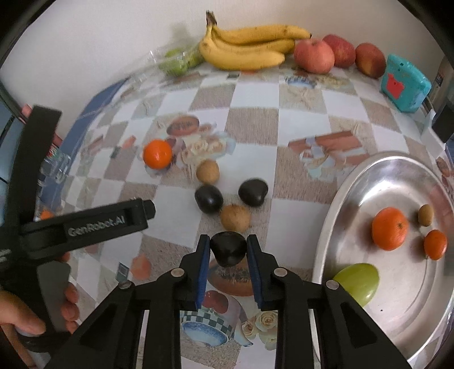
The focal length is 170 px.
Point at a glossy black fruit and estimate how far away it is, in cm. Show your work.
Position in the image: (227, 248)
Edge pixels: (221, 231), (237, 263)
Span in pixels = √((237 - 221)² + (263 - 231)²) = 36 px
Real span ≈ 2.6 cm
Depth = focal length · real span / span in pixels = 170 · 2.6 / 36 = 12.3 cm
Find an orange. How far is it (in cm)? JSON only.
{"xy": [157, 154], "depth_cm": 18.5}
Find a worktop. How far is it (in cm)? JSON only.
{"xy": [252, 93], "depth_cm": 22.1}
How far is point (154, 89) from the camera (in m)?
0.30
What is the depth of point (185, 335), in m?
0.13
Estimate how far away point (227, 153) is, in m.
0.19
